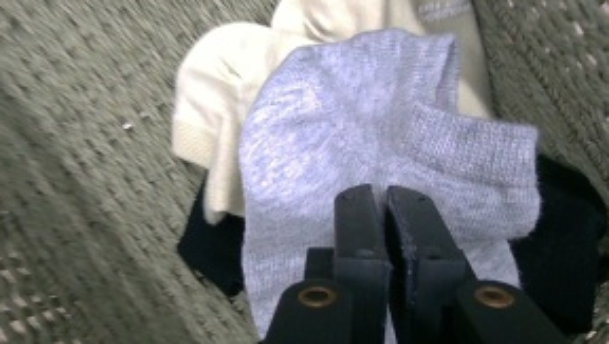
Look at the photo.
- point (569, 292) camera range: 16.6 cm.
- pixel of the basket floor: (28, 102)
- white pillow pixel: Can't see any white pillow.
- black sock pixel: (569, 228)
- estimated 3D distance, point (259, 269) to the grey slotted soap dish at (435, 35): Not in frame.
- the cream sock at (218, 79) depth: 21.0 cm.
